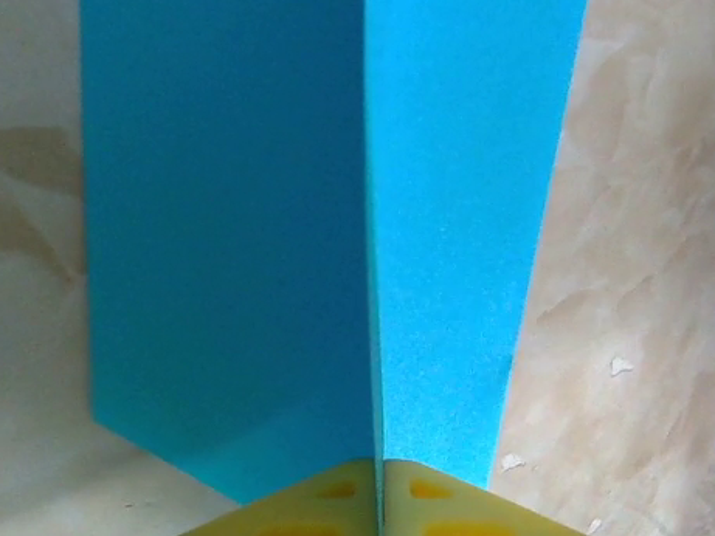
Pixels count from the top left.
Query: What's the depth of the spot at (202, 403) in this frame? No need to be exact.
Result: Depth: 9 centimetres.
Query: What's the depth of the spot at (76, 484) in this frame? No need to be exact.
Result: Depth: 9 centimetres.
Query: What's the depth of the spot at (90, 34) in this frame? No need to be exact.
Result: Depth: 7 centimetres.
